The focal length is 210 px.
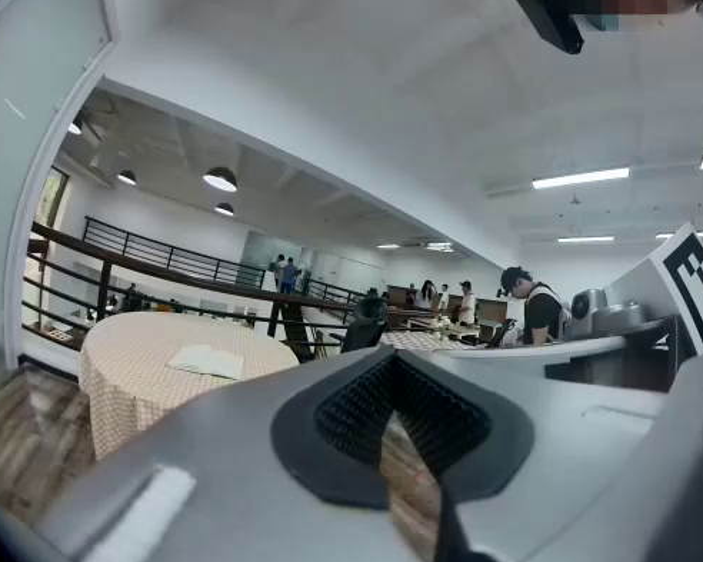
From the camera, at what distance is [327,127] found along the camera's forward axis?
197.5cm

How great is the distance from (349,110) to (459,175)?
247.1 centimetres

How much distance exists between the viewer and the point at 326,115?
1.945 m

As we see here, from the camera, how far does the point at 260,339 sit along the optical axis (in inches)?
55.44

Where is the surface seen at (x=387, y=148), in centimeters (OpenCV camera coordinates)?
(43.1, -173.2, 243.5)

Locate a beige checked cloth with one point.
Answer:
(135, 381)

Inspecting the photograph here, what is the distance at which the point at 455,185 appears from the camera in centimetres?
331.5

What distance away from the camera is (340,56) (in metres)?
1.890

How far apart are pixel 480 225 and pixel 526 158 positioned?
1.645 m

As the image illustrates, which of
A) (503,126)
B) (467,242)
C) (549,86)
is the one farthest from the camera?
(467,242)

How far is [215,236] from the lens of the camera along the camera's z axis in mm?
6907

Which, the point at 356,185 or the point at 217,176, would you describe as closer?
the point at 356,185

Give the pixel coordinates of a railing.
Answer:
(150, 259)

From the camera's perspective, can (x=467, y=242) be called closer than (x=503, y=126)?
No

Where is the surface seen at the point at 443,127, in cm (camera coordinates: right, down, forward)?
(142.7, -246.1, 269.4)

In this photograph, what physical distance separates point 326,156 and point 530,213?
5.127m

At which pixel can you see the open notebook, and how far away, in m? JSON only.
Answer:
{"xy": [206, 363], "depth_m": 0.879}

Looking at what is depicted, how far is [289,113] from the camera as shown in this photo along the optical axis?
1734 millimetres

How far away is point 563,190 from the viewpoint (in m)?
2.821

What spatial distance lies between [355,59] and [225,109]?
1947mm
